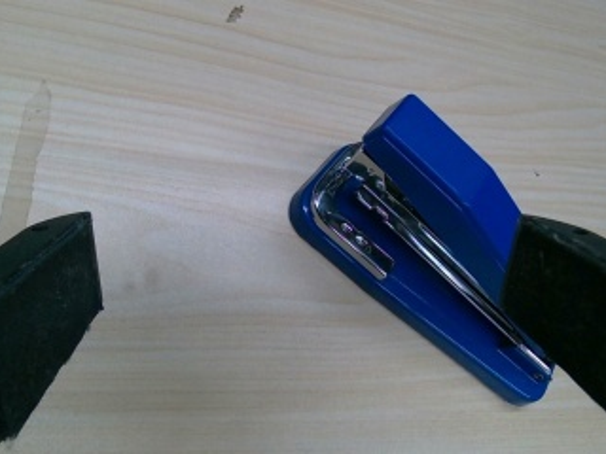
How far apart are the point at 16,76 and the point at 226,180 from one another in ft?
0.320

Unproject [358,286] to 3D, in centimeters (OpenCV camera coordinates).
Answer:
(2.4, 2.6, 17.9)

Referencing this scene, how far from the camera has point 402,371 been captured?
17.2 cm

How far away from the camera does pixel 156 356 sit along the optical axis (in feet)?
0.466

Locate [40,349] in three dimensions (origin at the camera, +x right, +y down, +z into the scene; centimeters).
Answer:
(-4.5, 2.1, 6.6)

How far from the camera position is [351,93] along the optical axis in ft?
0.716

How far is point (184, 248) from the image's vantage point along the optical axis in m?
0.159

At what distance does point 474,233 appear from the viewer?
0.466ft

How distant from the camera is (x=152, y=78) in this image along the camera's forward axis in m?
0.182

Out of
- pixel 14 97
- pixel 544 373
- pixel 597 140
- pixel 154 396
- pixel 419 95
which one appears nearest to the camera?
pixel 154 396

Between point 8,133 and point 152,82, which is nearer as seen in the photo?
point 8,133

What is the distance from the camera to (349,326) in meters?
0.171

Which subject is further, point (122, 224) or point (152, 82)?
point (152, 82)

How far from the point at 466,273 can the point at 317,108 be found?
0.105 meters

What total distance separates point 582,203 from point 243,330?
0.211 m

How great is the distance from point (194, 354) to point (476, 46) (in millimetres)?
253

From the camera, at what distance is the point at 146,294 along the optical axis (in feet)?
0.487

